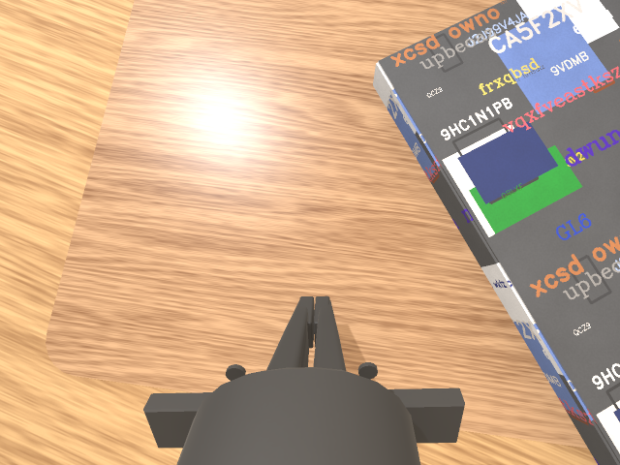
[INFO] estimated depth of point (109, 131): 19cm.
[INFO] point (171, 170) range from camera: 18cm.
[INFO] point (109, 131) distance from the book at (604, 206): 23cm.
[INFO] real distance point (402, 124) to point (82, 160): 15cm.
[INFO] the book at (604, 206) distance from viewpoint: 14cm.
